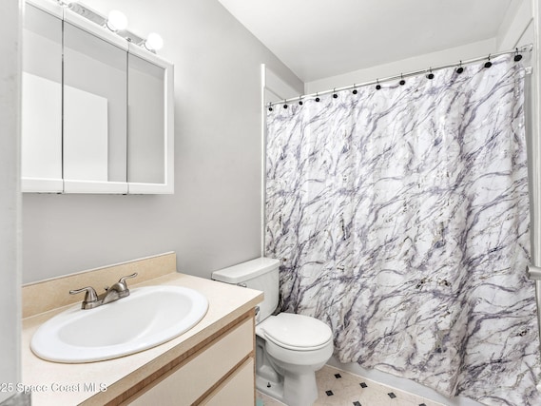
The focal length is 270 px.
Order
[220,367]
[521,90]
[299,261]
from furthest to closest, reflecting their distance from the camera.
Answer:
[299,261] > [521,90] > [220,367]

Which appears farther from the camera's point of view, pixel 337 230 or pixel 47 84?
pixel 337 230

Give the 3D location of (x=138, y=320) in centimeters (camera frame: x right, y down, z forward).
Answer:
(-50, 45, 105)

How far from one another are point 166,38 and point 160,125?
480 mm

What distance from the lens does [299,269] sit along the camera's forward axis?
2.04 meters

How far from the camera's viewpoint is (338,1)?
1.63m

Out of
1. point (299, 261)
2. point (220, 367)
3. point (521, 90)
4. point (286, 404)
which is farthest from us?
point (299, 261)

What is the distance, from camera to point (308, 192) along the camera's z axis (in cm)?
199

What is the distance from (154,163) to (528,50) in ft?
6.34

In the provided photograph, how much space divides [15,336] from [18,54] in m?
0.26

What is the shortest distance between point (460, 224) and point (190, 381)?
5.04 ft

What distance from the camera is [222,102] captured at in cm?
175

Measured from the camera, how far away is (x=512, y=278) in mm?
1355

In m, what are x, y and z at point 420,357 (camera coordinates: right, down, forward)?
(0.93, 0.95, 1.63)

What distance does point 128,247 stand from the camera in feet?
4.02

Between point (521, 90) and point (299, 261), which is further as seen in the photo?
point (299, 261)

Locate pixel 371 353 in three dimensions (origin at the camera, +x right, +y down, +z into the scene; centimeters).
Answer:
(69, 102, 180)

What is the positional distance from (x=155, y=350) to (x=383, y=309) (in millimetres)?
1490

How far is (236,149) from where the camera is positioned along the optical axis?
6.19 feet

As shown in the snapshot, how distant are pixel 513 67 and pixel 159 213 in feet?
6.42

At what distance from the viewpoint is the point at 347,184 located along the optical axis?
6.06 ft

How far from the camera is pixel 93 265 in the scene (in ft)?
3.64

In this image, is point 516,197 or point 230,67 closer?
point 516,197
